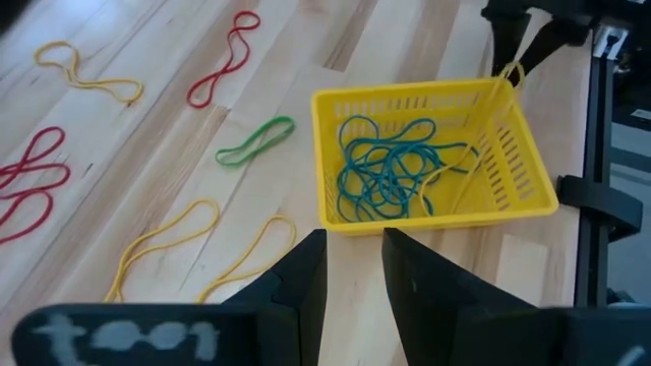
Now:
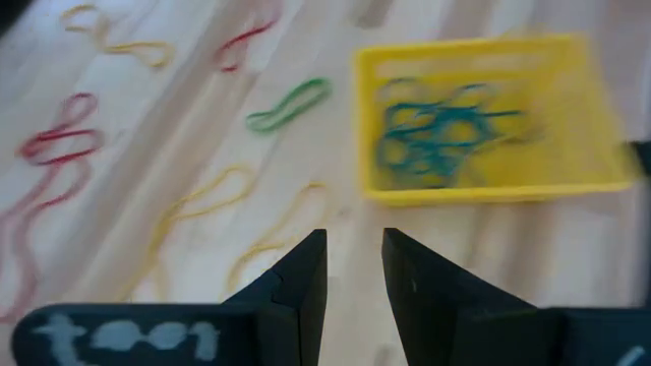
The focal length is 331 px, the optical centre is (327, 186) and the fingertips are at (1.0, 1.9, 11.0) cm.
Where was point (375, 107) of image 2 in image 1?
[335, 142]
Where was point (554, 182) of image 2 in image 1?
[495, 210]
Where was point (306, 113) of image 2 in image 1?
[272, 149]
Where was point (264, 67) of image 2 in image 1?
[234, 105]
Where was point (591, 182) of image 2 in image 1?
[526, 208]
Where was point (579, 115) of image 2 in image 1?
[510, 149]
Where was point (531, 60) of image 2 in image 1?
[469, 100]
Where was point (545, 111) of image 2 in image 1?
[484, 144]
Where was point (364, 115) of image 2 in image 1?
[325, 150]
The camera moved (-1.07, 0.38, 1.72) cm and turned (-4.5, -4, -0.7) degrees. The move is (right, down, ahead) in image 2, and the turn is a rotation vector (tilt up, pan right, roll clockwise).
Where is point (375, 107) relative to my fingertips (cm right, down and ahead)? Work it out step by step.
In image 1: (335, 142)
Lens distortion: small
With the camera's turn undone = (335, 142) rotated by (4.5, 4, 0.7) degrees = (359, 115)
Parallax in x = 359 - 375 = -16 px
Pixels from centre = 359 - 327 = 32 px
Depth = (focal length * move right - pixels from centre * move ahead) / parallax = (331 * (-1.07) - 32 * 1.72) / (-16) = (-354.17 - 55.04) / (-16) = -409.21 / (-16) = 25.6 cm
Right of the camera = (x - centre x) * depth / focal length = (375 - 327) * 25.6 / 331 = 3.7 cm
Down from the camera = (y - centre y) * depth / focal length = (107 - 186) * 25.6 / 331 = -6.1 cm
Offset = (right, down, depth) - fingertips = (3.7, -6.1, 25.6) - (1.0, 1.9, 11.0) = (2.7, -8.0, 14.6) cm
Between the fingers? no
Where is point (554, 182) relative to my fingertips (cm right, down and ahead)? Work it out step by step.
In image 1: (495, 210)
Lens distortion: small
With the camera's turn undone = (495, 210) rotated by (4.5, 4, 0.7) degrees = (524, 187)
Parallax in x = 524 - 554 = -30 px
Pixels from centre = 524 - 327 = 197 px
Depth = (focal length * move right - pixels from centre * move ahead) / parallax = (331 * (-1.07) - 197 * 1.72) / (-30) = (-354.17 - 338.84) / (-30) = -693.01 / (-30) = 23.1 cm
Right of the camera: about 16.1 cm
Down from the camera: about -0.3 cm
Offset = (right, down, depth) - fingertips = (16.1, -0.3, 23.1) - (1.0, 1.9, 11.0) = (15.1, -2.2, 12.1) cm
Between the fingers? no
